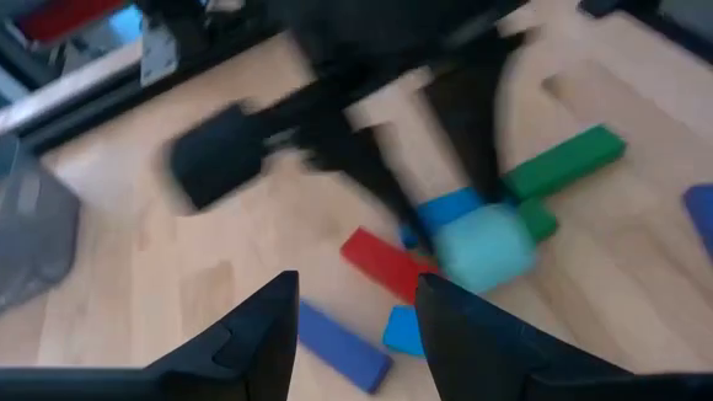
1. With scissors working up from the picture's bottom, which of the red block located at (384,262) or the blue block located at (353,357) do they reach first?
the blue block
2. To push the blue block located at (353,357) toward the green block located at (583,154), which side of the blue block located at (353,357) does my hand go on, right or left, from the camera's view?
left
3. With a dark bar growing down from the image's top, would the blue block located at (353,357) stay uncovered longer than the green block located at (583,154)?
yes
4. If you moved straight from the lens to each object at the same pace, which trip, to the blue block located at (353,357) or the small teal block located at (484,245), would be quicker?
the small teal block
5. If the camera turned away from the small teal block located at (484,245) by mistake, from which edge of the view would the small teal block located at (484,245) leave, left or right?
right
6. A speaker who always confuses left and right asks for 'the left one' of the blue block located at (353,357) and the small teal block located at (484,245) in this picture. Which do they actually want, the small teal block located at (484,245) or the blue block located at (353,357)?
the small teal block
